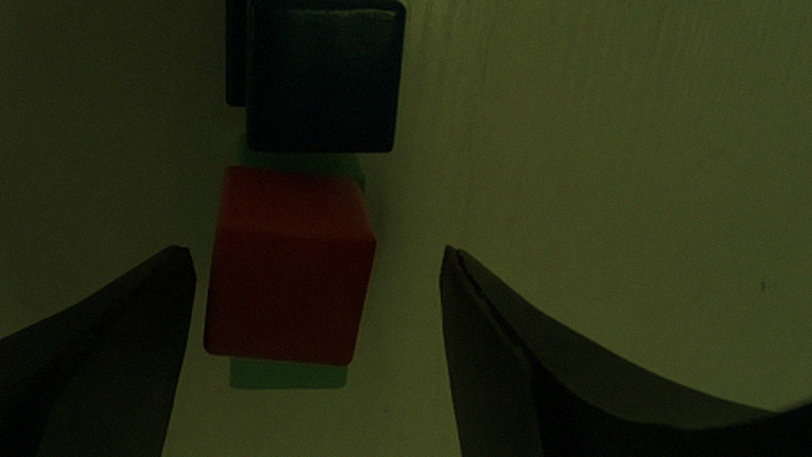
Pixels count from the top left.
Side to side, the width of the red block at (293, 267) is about 1.2 inches.
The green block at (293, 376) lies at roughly 6.9 inches from the camera.
